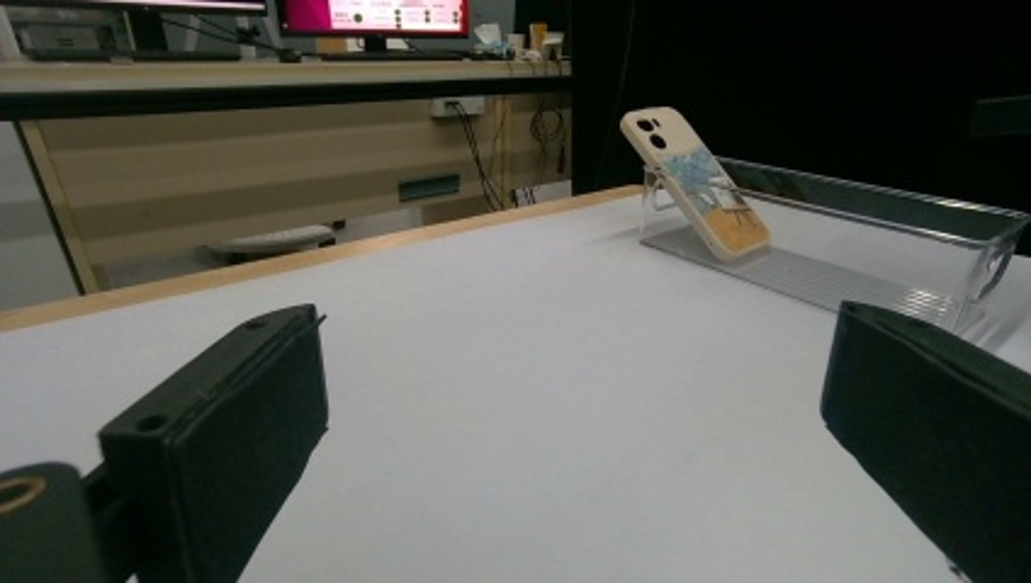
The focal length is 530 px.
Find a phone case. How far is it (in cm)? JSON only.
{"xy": [733, 229], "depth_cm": 45.9}
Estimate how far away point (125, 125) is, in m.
1.162
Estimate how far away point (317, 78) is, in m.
1.330
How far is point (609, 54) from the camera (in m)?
1.446
